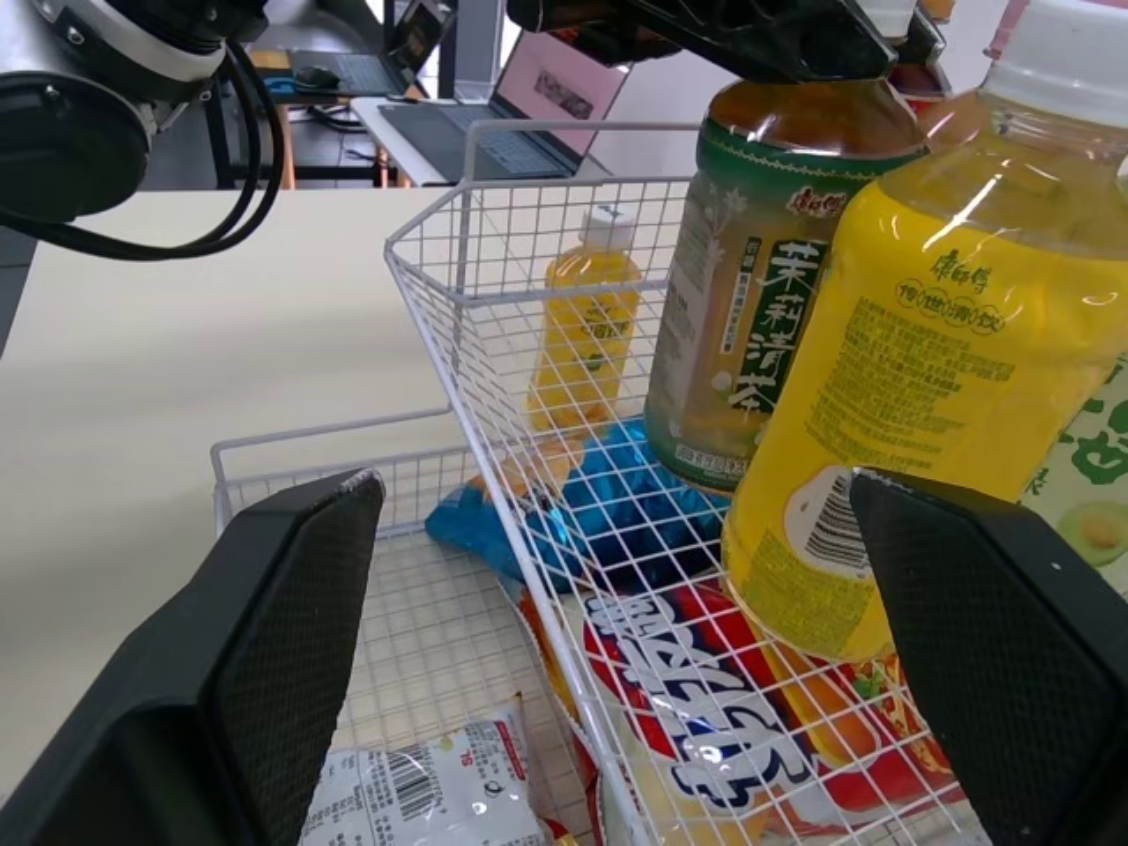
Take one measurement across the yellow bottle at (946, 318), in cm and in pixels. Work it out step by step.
Actual size ~ 5.8 cm
Edge pixels: (836, 239), (1074, 412)
Size in the image = sqrt((1074 - 836)**2 + (412 - 239)**2) = 294 px
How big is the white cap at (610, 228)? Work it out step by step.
Actual size ~ 2.8 cm
Edge pixels: (582, 228), (633, 228)
Size in the image = 633 - 582 = 51 px
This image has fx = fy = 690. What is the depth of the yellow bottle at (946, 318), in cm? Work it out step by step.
Distance = focal length * actual size / size in the image = 690 * 5.8 / 294 = 13.6 cm
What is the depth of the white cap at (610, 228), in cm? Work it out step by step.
Distance = focal length * actual size / size in the image = 690 * 2.8 / 51 = 37.9 cm
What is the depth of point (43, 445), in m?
0.392
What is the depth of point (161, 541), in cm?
35.5
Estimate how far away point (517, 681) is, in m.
0.317
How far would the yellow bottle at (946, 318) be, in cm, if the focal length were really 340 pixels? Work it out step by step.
Distance = focal length * actual size / size in the image = 340 * 5.8 / 294 = 6.7 cm
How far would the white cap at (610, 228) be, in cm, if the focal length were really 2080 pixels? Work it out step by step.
Distance = focal length * actual size / size in the image = 2080 * 2.8 / 51 = 114.2 cm
